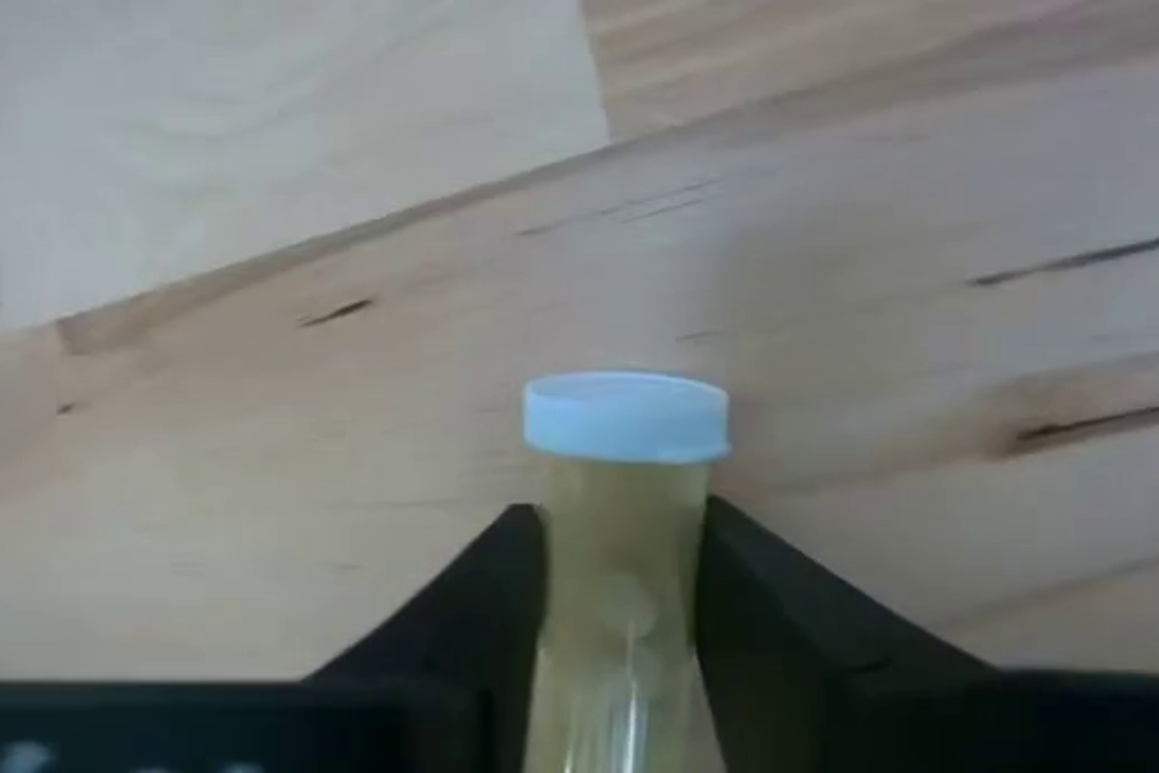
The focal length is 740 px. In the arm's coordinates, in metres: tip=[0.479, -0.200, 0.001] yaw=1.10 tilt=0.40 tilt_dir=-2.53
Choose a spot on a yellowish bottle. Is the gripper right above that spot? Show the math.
Yellowish bottle: at (622, 582)
Where the gripper would land: (607, 534)
Gap right in the picture ≈ 0.004 m
Gap up in the picture ≈ -0.004 m
Picture right, in the arm's axes = (cos(yaw), sin(yaw)) = (cos(1.10), sin(1.10)) = (0.454, 0.891)
Picture up, in the arm's axes = (-sin(yaw), cos(yaw)) = (-0.891, 0.454)
Move = gap right × picture right + gap up × picture up = 0.004 × (0.454, 0.891) + (-0.004) × (-0.891, 0.454) = (0.005, 0.002) m
Goal = tip + move = (0.479, -0.200) + (0.005, 0.002) = (0.484, -0.198) m
Length of the move = √(0.005² + 0.002²) = 0.005 m
Lined up (within 0.02 m)? 0.005 < 0.02, so yes
